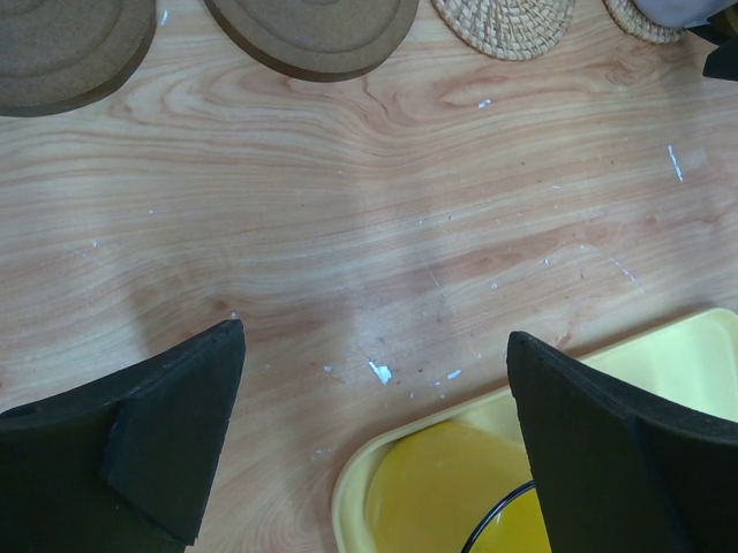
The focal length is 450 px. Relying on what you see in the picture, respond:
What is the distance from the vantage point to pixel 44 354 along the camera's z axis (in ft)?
0.581

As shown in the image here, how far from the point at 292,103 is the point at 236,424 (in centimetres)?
15.2

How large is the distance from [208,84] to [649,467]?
0.698ft

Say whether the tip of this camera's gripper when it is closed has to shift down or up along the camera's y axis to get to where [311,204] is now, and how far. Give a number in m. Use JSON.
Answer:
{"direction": "up", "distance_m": 0.055}

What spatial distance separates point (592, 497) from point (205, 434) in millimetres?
92

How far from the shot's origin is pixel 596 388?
0.304 ft

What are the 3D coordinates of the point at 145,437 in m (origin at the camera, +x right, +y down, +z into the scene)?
(-0.045, 0.031, 0.087)

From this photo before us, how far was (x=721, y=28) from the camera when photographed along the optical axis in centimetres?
27.9

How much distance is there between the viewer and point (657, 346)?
0.959 feet

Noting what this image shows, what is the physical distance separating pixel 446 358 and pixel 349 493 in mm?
83

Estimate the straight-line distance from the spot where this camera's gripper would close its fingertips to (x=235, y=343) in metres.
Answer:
0.044

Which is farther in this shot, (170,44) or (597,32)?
(597,32)

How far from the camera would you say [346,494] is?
21.3cm

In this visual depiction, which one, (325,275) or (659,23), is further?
(659,23)

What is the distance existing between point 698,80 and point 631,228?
5.09 inches

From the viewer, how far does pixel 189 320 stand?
7.73 inches

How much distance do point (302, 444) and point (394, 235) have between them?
111 millimetres

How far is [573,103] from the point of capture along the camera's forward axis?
0.276 metres

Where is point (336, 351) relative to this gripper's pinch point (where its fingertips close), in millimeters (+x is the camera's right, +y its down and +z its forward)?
(-19, 16, 70)

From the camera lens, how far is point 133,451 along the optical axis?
0.083 meters

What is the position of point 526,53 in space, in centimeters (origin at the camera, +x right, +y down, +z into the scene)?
(8.7, -13.2, 25.9)

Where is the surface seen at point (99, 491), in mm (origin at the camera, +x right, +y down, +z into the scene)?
(-45, 35, 73)

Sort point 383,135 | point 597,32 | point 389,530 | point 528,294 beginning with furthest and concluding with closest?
point 597,32, point 528,294, point 383,135, point 389,530

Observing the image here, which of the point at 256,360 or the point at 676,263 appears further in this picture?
the point at 676,263

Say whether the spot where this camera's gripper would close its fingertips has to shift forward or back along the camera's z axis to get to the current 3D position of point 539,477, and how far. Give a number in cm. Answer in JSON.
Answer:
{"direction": "back", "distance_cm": 3.1}

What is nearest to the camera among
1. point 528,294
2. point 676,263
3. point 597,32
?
point 528,294

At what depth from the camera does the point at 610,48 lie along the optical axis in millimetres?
288
